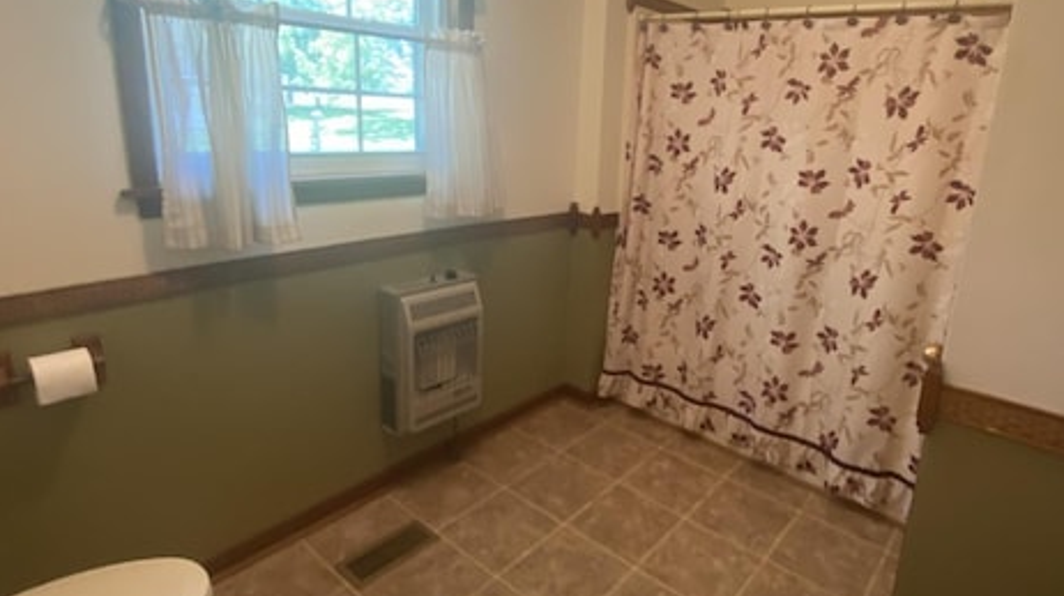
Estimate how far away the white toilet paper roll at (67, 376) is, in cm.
126.7
